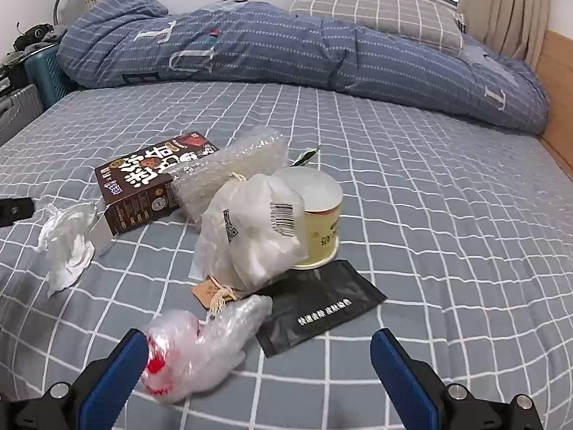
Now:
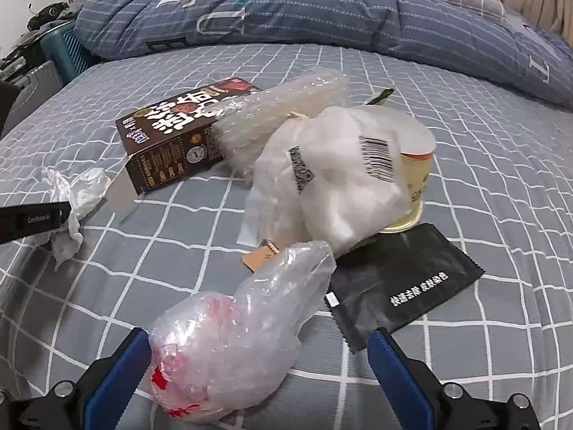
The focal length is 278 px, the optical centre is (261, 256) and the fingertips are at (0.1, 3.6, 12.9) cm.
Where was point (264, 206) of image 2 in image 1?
[208, 250]
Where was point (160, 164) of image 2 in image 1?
[131, 211]
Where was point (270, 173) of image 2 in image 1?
[212, 224]
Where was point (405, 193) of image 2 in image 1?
[304, 243]
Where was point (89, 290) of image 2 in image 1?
[77, 310]
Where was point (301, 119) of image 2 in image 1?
[238, 180]
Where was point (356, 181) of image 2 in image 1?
[267, 236]
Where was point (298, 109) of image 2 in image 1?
[239, 169]
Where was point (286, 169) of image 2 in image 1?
[222, 223]
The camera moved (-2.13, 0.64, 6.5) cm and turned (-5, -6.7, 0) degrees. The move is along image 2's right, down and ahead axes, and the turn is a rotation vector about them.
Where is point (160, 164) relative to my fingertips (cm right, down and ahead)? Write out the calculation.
In image 1: (131, 211)
Lens distortion: too large to triangulate
Depth ≈ 21.7 cm
Right of the camera ≈ -8.7 cm
Down from the camera ≈ -7.9 cm
Offset = (right, down, depth) − fingertips = (-8.7, -7.9, 21.7) − (0.1, 3.6, 12.9) = (-8.8, -11.5, 8.8) cm
Between the fingers? no
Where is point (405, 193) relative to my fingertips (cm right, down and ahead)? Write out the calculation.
In image 1: (304, 243)
Lens distortion: too large to triangulate
Depth ≈ 12.9 cm
Right of the camera ≈ 7.5 cm
Down from the camera ≈ -3.3 cm
Offset = (right, down, depth) − fingertips = (7.5, -3.3, 12.9) − (0.1, 3.6, 12.9) = (7.4, -6.9, 0.0) cm
Between the fingers? no
